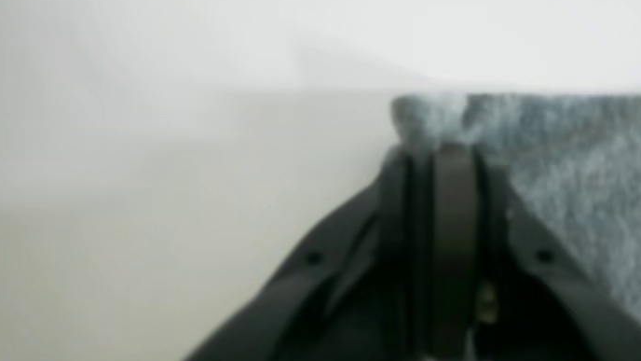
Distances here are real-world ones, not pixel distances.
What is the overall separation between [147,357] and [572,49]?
5.15 inches

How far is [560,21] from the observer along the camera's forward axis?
0.420ft

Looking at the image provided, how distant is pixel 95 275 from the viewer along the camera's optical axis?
13.2 cm

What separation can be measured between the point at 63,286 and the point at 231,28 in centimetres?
7.3

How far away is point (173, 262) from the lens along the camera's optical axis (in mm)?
131

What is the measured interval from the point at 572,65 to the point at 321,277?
3.62 inches

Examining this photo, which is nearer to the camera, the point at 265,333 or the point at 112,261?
the point at 265,333

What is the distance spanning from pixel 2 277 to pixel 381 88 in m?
0.099

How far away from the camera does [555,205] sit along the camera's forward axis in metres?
0.113

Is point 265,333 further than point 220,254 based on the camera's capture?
No

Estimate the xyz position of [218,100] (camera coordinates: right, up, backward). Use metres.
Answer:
(-0.024, 0.020, -0.136)

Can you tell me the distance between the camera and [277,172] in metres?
0.132

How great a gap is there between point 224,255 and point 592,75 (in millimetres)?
105

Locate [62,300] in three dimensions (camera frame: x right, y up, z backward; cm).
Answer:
(-5.8, -2.8, -13.2)

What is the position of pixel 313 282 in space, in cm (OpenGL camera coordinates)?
(-0.1, -1.6, -8.0)

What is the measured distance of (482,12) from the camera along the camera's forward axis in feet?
0.432

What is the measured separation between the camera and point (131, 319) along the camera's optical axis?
0.425 ft

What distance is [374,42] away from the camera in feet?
0.441

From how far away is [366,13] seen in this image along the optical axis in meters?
0.136

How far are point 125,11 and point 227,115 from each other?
36 millimetres
